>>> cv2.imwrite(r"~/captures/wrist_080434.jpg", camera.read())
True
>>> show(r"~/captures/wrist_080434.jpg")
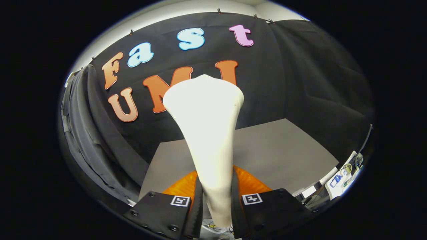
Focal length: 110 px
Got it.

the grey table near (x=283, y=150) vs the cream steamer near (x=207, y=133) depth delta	0.175 meters
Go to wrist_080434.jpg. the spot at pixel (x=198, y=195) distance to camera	0.074 meters
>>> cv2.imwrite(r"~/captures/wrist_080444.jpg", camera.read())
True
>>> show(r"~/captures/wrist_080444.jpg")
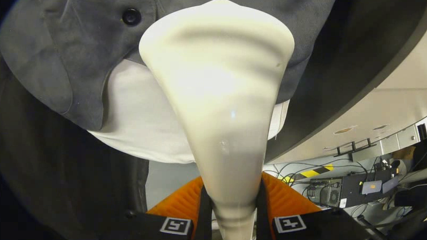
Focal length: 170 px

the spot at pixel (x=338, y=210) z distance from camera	0.061 meters
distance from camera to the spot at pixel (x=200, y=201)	0.102 meters
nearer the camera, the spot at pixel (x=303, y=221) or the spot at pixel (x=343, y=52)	the spot at pixel (x=303, y=221)
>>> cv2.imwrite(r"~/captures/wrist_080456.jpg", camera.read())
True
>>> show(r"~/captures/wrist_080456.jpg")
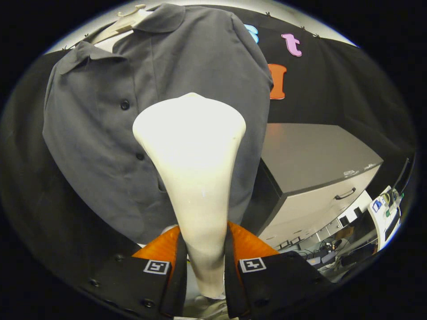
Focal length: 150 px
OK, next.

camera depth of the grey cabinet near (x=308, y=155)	0.355 meters
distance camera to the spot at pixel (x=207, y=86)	0.205 meters
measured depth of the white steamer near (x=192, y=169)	0.099 meters
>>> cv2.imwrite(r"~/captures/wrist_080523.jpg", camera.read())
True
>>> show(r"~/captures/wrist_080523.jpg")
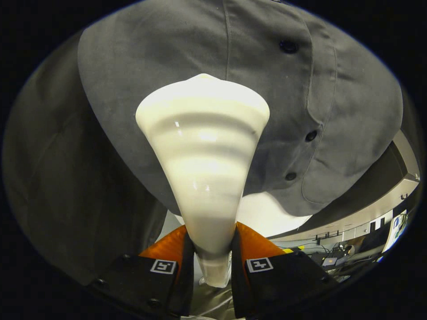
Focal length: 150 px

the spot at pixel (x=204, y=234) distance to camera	0.099 meters
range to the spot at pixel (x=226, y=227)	0.103 meters
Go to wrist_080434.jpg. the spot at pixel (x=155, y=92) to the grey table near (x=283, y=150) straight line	0.889 meters
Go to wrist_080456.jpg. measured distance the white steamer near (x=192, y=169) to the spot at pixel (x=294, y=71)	1.288 meters
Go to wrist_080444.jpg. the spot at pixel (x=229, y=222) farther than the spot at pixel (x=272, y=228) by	0.041 meters
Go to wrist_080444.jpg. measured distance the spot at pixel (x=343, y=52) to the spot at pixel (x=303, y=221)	0.158 meters
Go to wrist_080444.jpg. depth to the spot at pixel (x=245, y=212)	0.105 meters
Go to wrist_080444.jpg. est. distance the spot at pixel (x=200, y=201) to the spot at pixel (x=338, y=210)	0.083 meters
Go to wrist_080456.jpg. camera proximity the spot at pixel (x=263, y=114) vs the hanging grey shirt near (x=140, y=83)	the hanging grey shirt near (x=140, y=83)
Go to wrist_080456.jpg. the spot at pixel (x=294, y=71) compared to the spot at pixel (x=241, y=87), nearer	the spot at pixel (x=241, y=87)
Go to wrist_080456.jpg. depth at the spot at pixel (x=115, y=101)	0.180 meters
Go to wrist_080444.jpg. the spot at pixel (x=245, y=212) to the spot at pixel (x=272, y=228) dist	0.041 meters
